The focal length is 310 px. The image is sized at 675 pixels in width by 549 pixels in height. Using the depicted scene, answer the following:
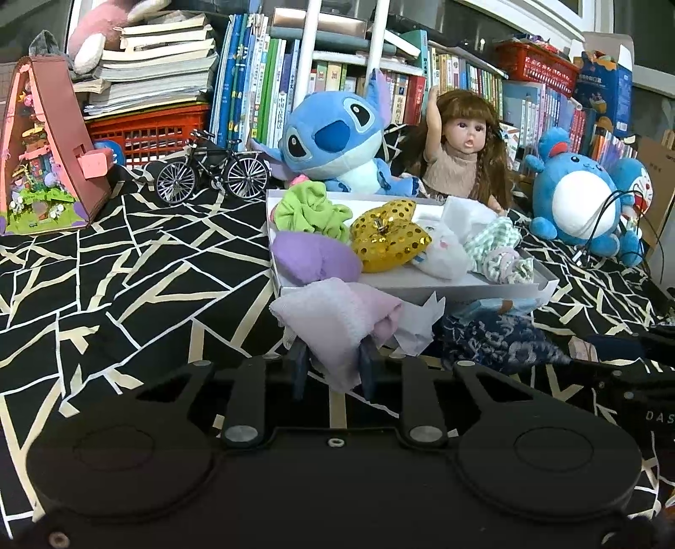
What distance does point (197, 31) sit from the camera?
35.5cm

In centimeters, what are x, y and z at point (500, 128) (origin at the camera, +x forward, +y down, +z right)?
(42.9, -22.6, 26.9)

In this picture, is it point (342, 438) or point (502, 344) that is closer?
point (342, 438)

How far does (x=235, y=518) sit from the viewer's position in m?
0.036

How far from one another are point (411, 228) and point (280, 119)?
32.0cm

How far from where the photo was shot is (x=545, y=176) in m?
0.489

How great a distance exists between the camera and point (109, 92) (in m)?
0.333

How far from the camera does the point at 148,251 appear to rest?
0.929 ft

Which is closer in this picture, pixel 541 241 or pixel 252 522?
pixel 252 522

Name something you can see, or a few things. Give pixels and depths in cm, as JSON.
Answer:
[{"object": "white tray", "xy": [422, 292], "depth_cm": 23.2}, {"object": "gold sequin bow", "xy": [388, 237], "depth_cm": 29.2}, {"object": "blue plush", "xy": [338, 139], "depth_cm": 38.1}]

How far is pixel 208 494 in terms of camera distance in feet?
0.133

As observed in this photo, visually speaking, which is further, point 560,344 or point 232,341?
point 560,344

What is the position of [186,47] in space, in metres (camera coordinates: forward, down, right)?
(0.335, -0.316, -0.216)

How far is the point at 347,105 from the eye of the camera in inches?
14.82

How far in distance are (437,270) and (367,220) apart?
0.095m

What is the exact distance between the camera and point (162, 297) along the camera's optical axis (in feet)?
0.751

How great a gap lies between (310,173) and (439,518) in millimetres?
427

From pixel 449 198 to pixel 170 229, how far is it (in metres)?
0.346
